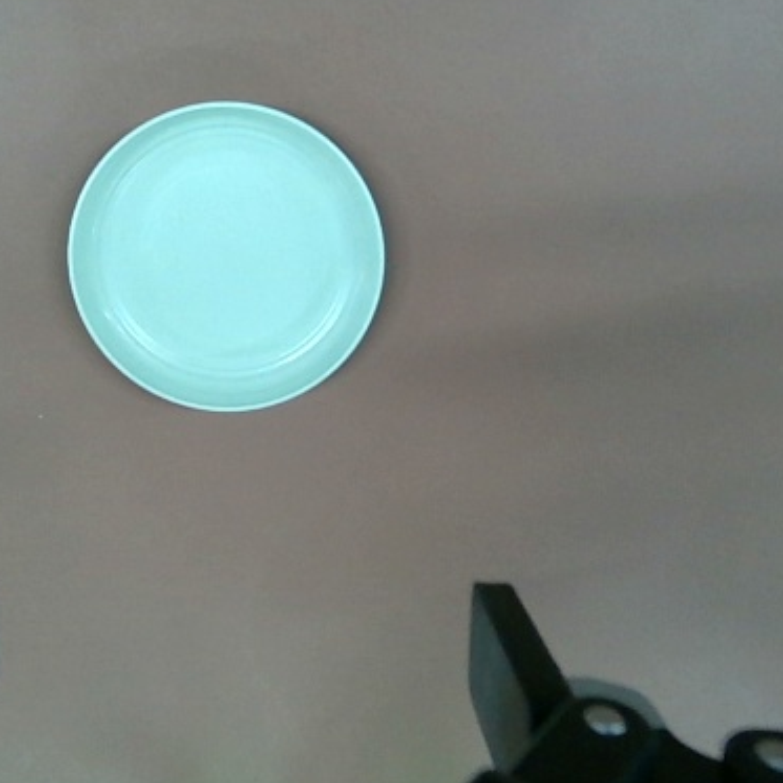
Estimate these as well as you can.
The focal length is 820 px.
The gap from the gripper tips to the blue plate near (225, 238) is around 14.9 inches.
